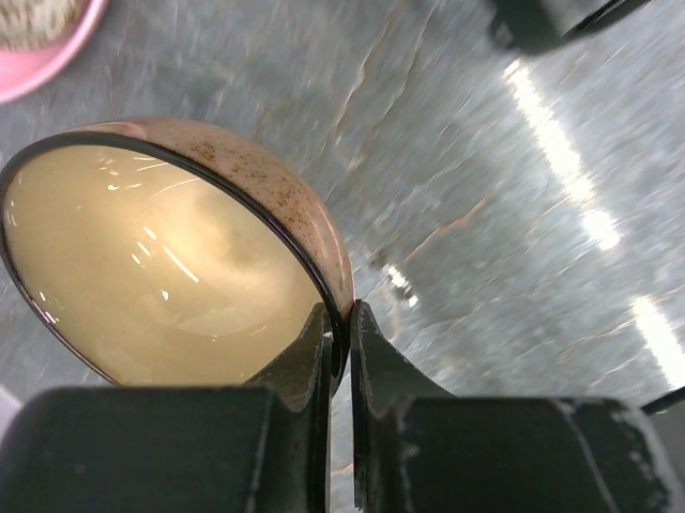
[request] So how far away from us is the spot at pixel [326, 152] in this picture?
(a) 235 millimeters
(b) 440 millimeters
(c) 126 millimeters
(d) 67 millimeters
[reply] a
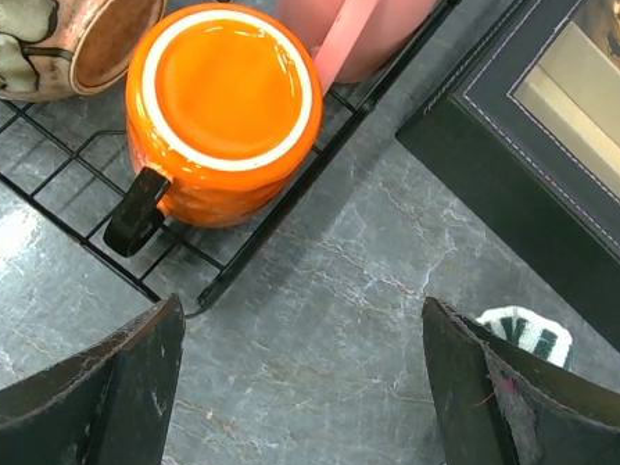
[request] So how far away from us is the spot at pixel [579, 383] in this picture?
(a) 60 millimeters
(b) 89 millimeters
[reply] b
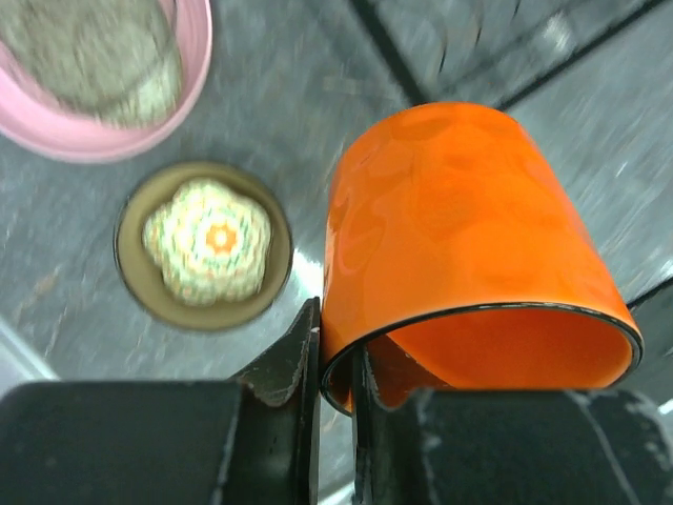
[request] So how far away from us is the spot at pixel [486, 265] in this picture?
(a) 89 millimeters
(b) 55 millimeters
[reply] a
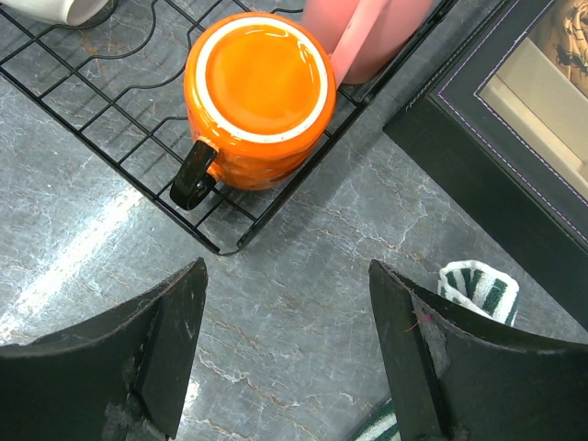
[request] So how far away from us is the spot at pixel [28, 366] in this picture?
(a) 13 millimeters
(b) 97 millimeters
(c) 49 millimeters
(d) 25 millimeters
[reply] c
